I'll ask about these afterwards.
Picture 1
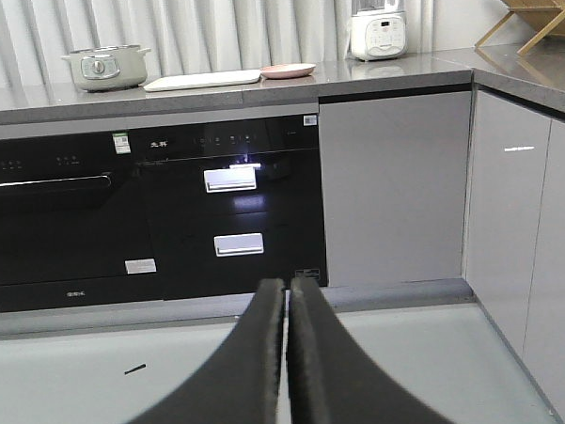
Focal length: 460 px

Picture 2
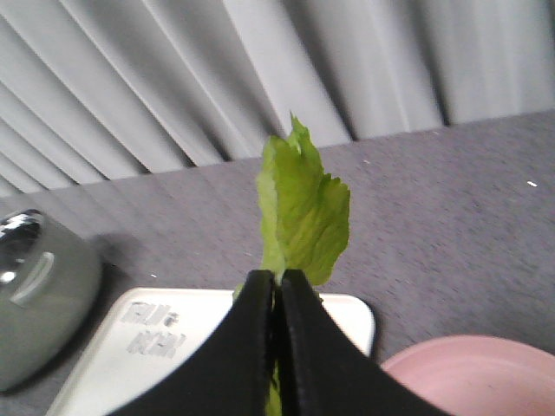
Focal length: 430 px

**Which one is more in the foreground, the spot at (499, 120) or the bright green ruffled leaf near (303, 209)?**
bright green ruffled leaf near (303, 209)

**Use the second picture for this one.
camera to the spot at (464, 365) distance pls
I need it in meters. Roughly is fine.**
0.3

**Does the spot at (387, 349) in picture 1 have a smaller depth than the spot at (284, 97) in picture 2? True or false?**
False.

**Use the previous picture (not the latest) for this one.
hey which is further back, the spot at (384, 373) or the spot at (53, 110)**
spot at (53, 110)

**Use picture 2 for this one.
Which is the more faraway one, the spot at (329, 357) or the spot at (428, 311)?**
spot at (428, 311)

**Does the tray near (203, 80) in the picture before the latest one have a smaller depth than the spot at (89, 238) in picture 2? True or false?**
False.

